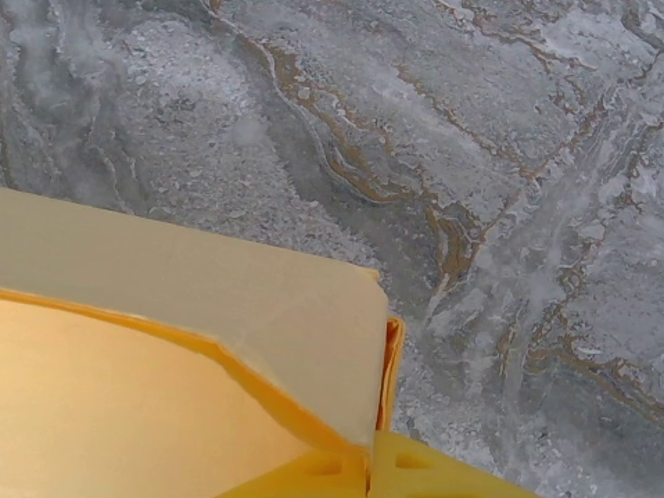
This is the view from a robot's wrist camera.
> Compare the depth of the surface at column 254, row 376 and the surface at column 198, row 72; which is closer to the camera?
surface at column 254, row 376
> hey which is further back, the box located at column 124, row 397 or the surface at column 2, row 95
surface at column 2, row 95
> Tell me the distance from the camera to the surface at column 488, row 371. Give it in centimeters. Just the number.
20.2
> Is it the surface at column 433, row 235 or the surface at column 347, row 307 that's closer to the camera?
surface at column 347, row 307
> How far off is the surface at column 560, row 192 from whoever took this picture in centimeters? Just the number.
22.3
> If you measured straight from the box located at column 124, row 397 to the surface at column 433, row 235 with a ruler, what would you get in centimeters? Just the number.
15.2
